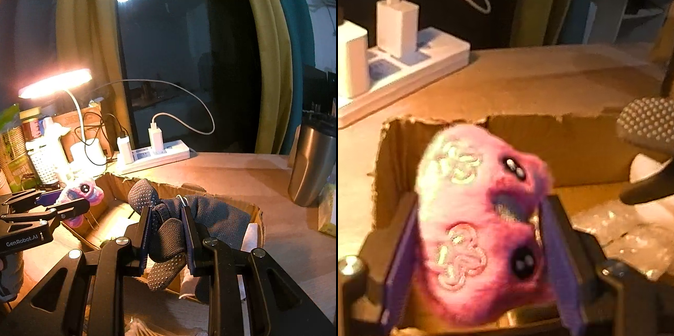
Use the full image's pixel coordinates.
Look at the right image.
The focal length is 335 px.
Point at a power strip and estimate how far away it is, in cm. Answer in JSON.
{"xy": [383, 78], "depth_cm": 31.0}
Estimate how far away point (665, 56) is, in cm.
38.9
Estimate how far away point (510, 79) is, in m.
0.391
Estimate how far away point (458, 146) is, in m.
0.124
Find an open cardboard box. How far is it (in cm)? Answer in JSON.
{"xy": [536, 143], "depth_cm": 22.7}
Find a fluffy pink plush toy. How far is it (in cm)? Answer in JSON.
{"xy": [475, 232], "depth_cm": 9.8}
